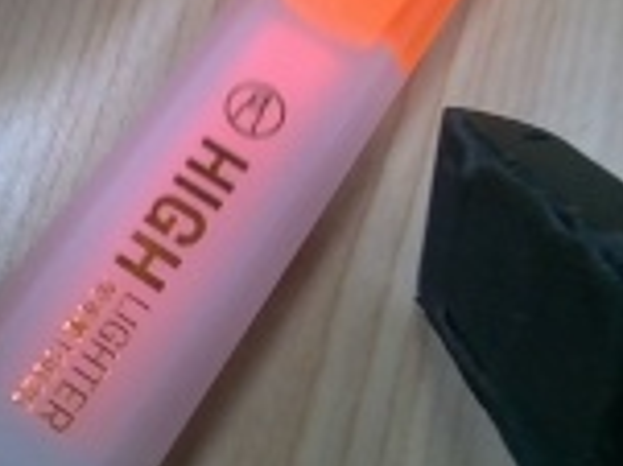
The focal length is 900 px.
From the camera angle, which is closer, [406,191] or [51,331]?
[51,331]

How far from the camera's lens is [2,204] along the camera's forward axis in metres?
0.108

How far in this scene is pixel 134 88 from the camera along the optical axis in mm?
118

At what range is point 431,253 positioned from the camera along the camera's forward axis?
0.357 ft

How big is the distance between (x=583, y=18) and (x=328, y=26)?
4.5 centimetres

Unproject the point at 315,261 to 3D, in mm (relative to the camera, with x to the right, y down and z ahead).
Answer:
(0, 4, 116)

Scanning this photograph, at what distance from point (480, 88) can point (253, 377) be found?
0.172 feet

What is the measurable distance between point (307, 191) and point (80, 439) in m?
0.039

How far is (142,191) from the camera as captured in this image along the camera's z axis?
99mm

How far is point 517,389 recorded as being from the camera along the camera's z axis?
0.087 meters

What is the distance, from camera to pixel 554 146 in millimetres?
92

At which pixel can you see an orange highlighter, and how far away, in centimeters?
(175, 249), 9.8 centimeters

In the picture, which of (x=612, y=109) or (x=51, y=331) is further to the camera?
(x=612, y=109)

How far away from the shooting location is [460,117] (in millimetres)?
96

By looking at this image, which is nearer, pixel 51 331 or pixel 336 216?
pixel 51 331

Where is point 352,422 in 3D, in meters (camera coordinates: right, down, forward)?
(0.004, 0.022, 0.110)

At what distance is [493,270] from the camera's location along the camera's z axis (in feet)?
0.296
